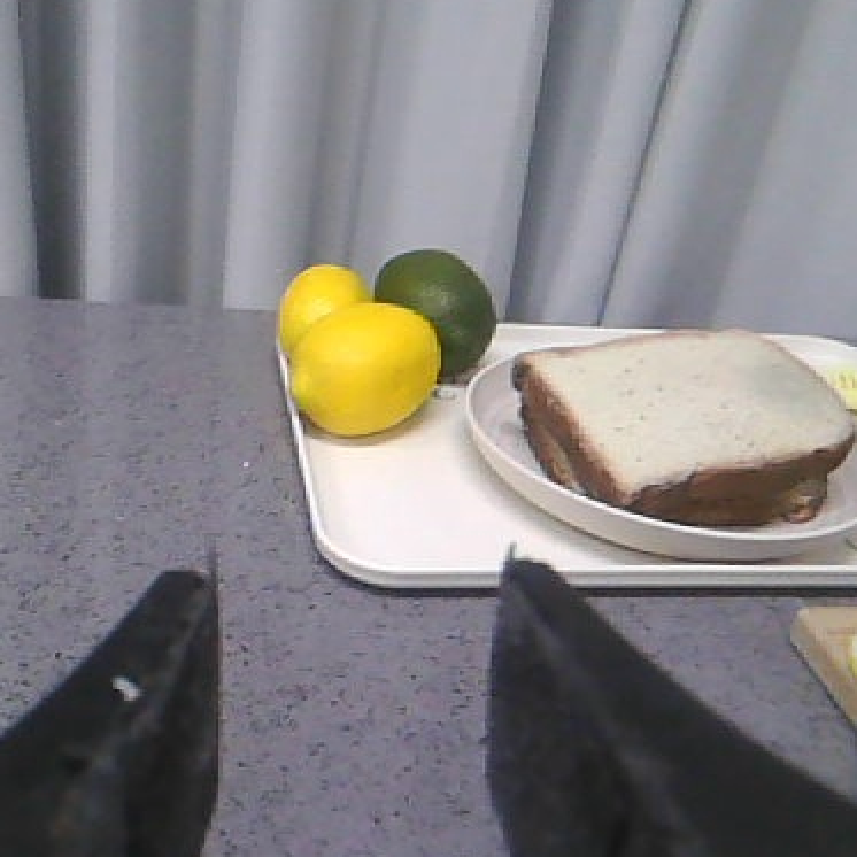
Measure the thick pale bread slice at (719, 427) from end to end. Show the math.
Actual size ≈ 14.8 cm
Edges: (524, 427), (853, 427)
Size in the image = 853 − 524 = 329 px
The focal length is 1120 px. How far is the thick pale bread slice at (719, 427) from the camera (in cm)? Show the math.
Distance = focal length × actual size / size in the image = 1120 × 14.8 / 329 = 50.4 cm
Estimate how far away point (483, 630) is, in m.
0.44
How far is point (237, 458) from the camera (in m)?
0.54
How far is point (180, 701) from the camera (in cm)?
9.3
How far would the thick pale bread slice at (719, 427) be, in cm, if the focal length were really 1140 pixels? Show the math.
Distance = focal length × actual size / size in the image = 1140 × 14.8 / 329 = 51.3 cm
